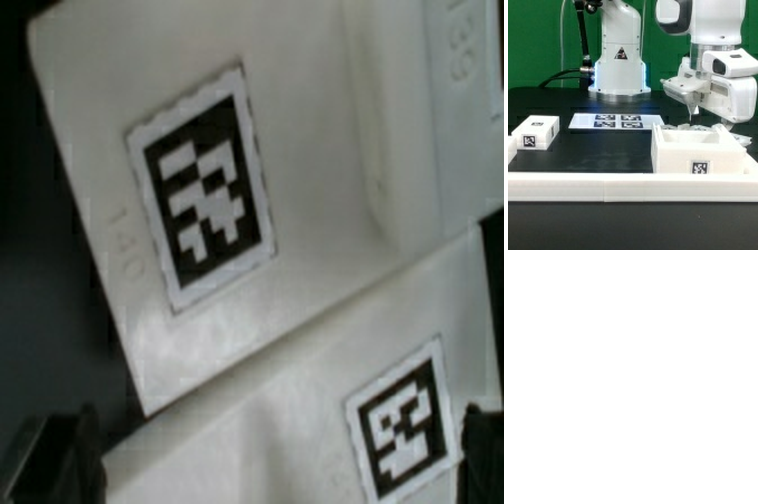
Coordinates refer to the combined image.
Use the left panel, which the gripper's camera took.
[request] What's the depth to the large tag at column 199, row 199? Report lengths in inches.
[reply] Approximately 3.1 in
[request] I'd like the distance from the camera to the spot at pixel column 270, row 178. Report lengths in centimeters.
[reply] Approximately 7.8 cm
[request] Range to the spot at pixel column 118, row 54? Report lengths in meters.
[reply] Approximately 0.071 m
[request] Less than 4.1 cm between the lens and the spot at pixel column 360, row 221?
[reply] No
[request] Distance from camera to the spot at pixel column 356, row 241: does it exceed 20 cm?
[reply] No
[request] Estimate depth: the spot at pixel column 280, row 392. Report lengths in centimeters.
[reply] Approximately 8.9 cm
